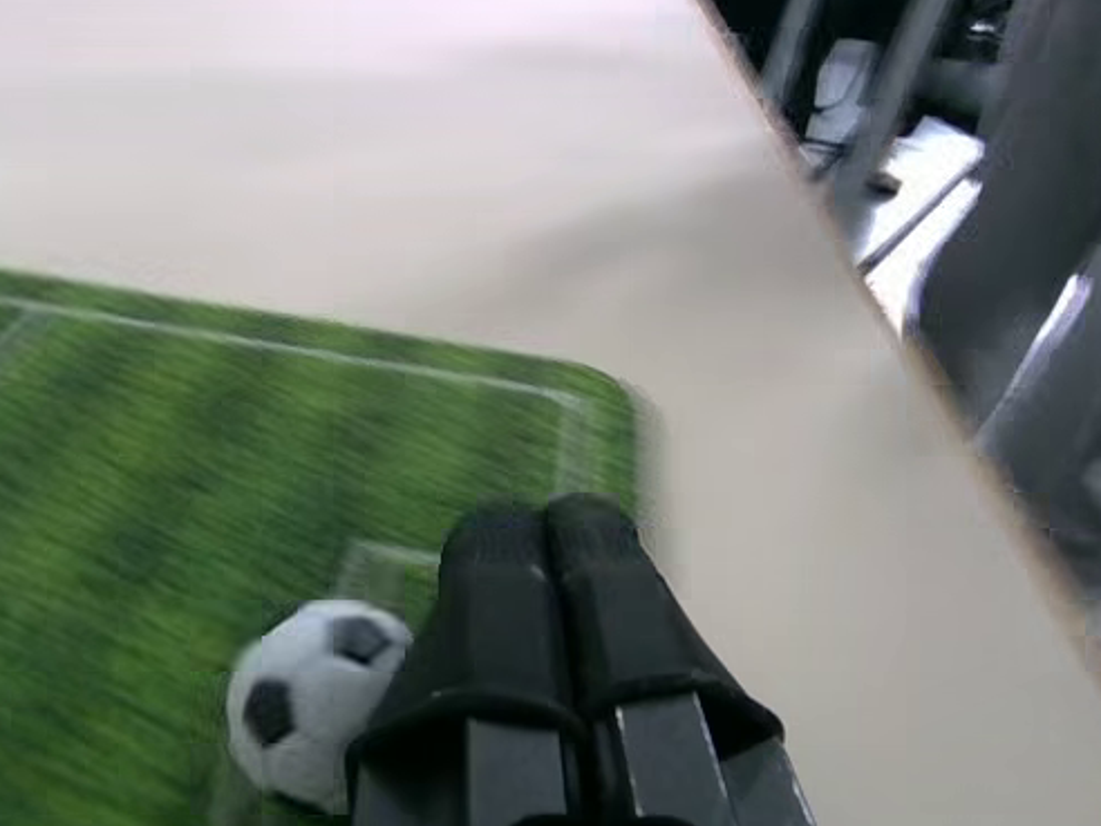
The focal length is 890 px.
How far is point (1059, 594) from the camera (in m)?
0.146
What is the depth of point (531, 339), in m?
0.191
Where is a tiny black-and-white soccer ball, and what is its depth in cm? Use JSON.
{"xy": [314, 692], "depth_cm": 9.5}
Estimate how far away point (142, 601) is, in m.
0.122
